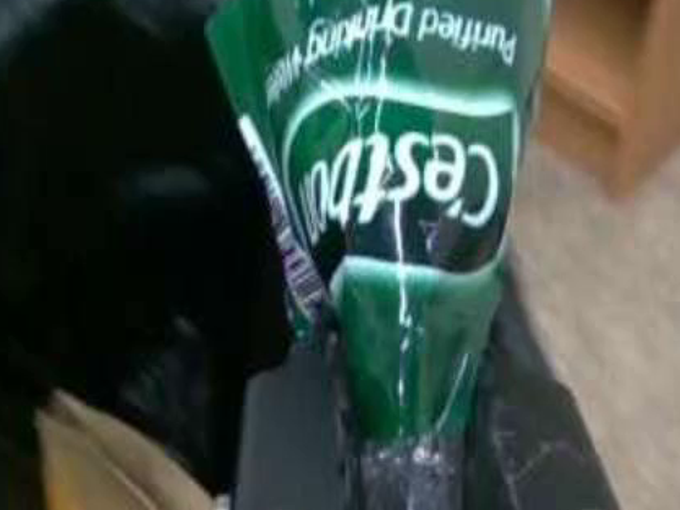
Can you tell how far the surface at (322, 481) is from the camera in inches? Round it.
4 inches.

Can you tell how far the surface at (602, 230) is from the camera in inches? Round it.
30 inches.

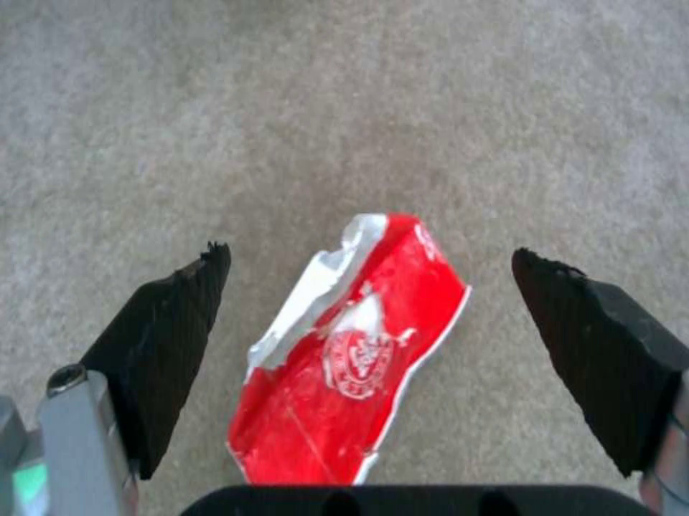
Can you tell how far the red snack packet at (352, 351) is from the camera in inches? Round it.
8 inches.

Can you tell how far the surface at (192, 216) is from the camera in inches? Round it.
10 inches.

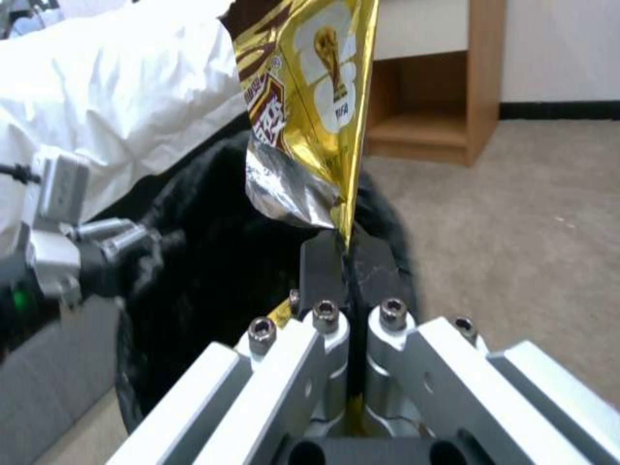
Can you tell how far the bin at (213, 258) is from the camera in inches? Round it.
14 inches.

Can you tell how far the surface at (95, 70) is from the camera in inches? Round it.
23 inches.

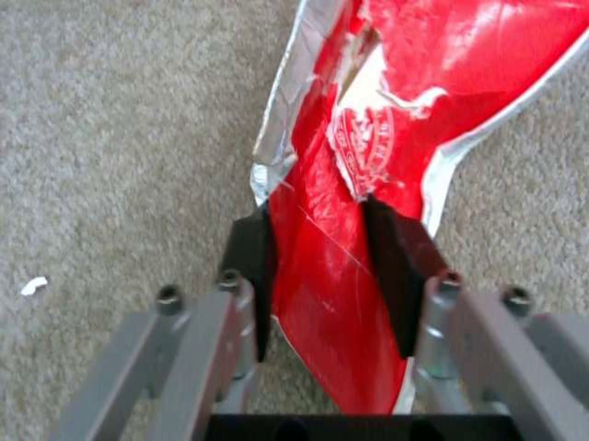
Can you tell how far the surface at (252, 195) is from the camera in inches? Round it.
5 inches.

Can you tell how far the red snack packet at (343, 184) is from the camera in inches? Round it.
5 inches.

